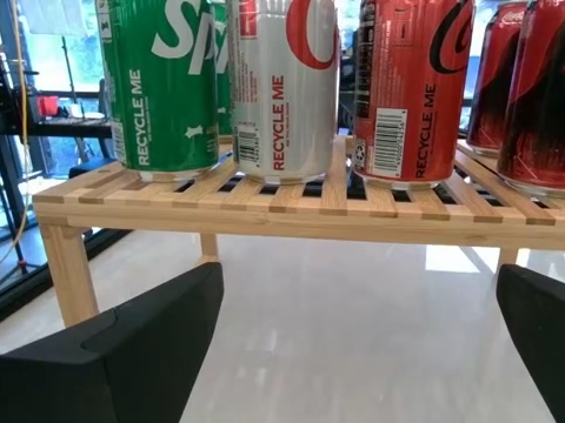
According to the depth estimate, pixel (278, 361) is 0.342 m from the camera.
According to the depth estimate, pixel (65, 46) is 3.370 m from the camera.
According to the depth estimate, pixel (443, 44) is 0.197 m from the camera.
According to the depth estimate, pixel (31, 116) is 2.328 m from the camera.
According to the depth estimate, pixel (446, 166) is 0.228 m from the camera.
